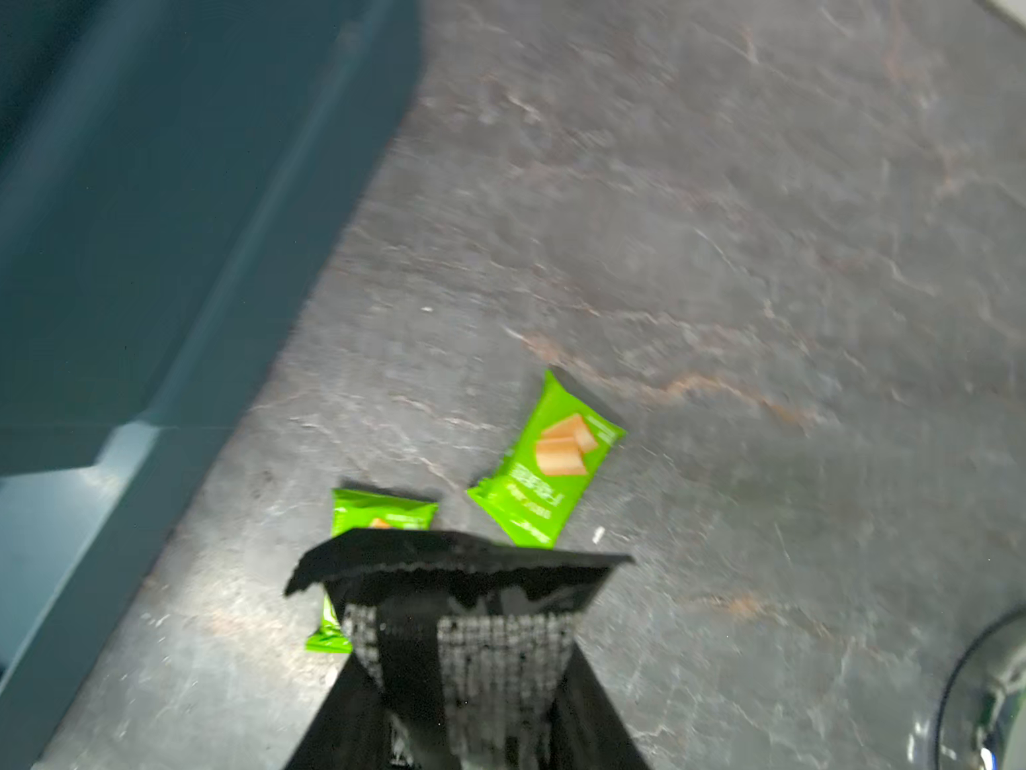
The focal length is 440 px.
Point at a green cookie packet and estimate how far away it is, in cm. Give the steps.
Position in the image: (541, 478)
Edges: (503, 529), (585, 404)
Span in the image = √((585 − 503)² + (529 − 404)²) = 149 px
True span ≈ 7.2 cm
Depth = focal length × true span ÷ span in the image = 440 × 7.2 ÷ 149 = 21.3 cm
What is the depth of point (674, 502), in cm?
23.9
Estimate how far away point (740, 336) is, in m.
0.25
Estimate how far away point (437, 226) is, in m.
0.24
